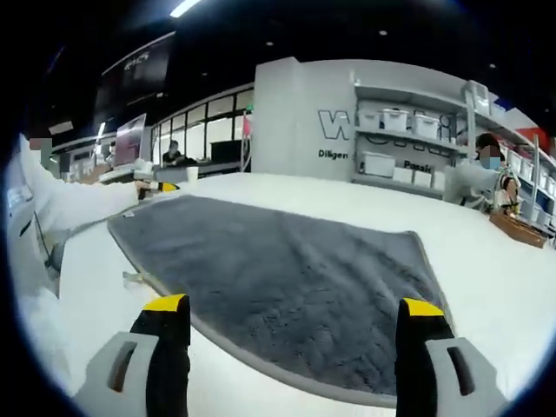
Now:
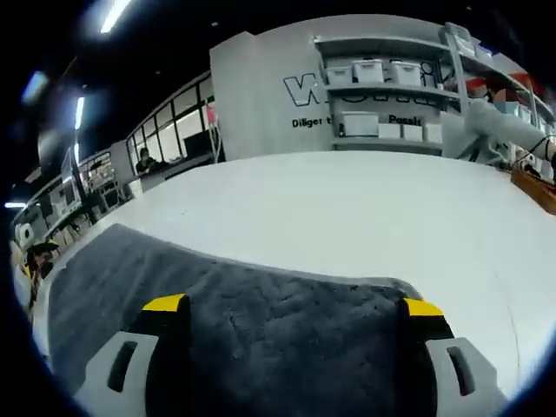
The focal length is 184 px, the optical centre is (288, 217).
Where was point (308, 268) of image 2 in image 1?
[374, 227]
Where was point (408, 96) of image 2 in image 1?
[424, 146]
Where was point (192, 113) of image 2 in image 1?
[222, 119]
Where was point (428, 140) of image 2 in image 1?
[434, 186]
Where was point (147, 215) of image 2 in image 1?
[231, 196]
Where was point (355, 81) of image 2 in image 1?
[382, 126]
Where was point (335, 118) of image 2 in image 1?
[358, 156]
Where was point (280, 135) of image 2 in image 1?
[305, 161]
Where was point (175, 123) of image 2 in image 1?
[205, 125]
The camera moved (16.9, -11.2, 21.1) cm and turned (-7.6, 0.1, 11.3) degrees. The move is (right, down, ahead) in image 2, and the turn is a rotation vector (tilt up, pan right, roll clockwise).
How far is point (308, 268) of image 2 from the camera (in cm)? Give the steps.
In image 1: (374, 227)
Lens distortion: too large to triangulate
Estimated depth ≈ 16.4 cm
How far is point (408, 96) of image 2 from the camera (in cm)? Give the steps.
In image 1: (424, 146)
Lens distortion: too large to triangulate
Estimated depth ≈ 152.3 cm
